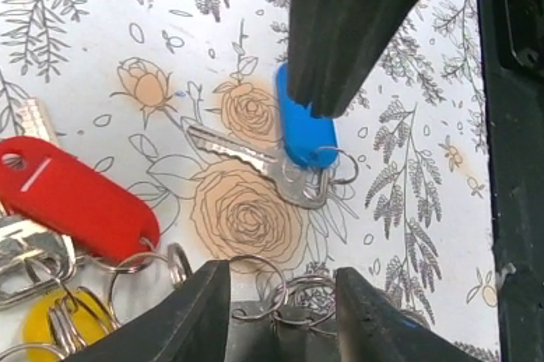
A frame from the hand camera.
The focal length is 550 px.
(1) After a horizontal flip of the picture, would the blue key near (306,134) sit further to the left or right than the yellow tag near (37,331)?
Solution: left
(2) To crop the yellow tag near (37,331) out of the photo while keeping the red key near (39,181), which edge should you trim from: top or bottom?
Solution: bottom
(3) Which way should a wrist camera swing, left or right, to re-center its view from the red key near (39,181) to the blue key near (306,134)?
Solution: right
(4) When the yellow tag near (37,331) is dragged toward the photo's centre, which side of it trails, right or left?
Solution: left
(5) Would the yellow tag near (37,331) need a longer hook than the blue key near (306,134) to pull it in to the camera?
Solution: no
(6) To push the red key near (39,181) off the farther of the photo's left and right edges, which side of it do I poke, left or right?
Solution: left
